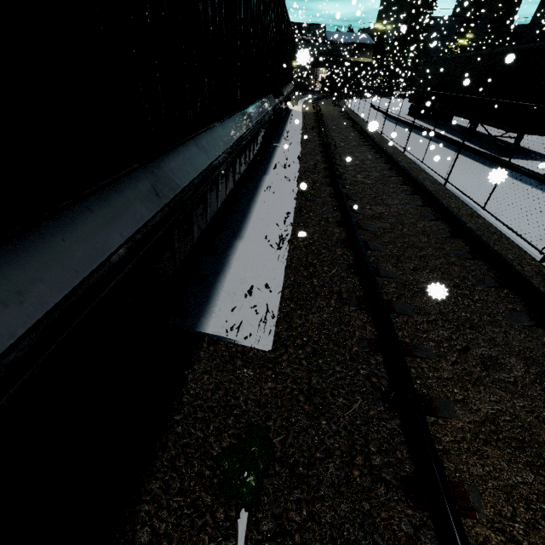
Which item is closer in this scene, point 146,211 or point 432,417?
point 146,211

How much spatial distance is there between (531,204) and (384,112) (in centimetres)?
2091

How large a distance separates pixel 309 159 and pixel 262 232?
546cm

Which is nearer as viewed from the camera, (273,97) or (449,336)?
(449,336)

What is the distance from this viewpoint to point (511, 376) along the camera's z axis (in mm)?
2658

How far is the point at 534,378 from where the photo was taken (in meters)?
2.66

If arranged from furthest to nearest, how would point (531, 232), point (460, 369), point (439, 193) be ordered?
1. point (439, 193)
2. point (531, 232)
3. point (460, 369)

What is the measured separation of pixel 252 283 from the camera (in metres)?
3.60

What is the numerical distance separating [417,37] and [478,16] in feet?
31.7

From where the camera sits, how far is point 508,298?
3631mm

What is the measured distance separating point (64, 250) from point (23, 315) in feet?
1.04

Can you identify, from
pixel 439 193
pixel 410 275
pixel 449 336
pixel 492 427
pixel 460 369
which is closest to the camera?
pixel 492 427

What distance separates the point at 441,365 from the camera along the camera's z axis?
2711mm

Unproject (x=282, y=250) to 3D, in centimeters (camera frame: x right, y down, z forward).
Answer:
(16, -35, 443)

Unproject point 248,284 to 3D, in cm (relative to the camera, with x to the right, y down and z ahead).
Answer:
(-32, 16, 358)

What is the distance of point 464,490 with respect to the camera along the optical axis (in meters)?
1.84

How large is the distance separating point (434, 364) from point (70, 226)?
314 centimetres

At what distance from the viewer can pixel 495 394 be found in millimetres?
2492

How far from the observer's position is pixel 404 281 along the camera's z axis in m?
3.82

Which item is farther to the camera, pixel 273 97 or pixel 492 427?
pixel 273 97

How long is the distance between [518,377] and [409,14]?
79287mm

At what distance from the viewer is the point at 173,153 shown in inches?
85.5

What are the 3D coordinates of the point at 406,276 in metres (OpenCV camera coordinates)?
(1.93, 0.06, 3.92)
